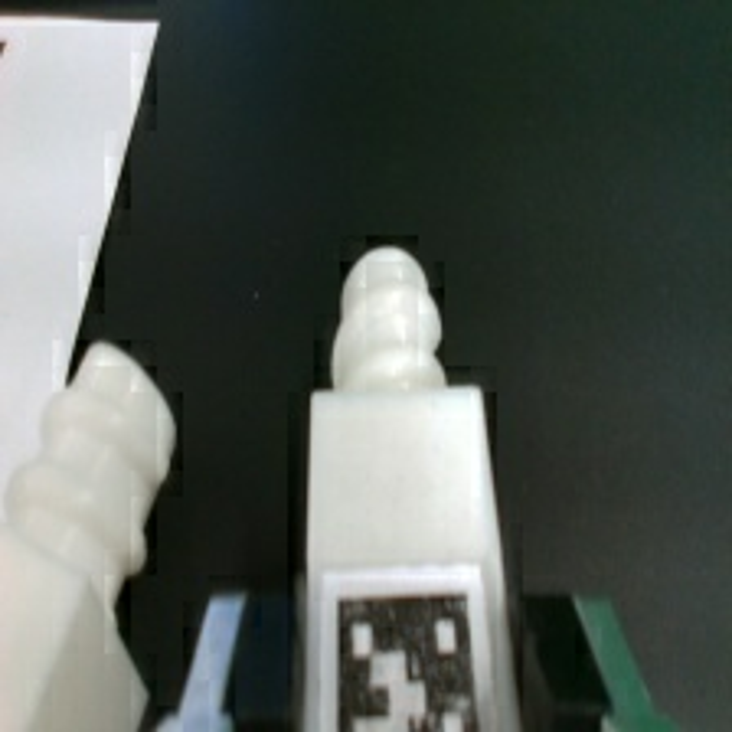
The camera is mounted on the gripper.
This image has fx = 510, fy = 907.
| point <442, 44> z distance from camera | 18.0 cm. |
| nearer item, point <606, 214> vs point <17, 589> | Point <17, 589>. |
| sensor-to-point <707, 321> distance | 13.6 cm. |
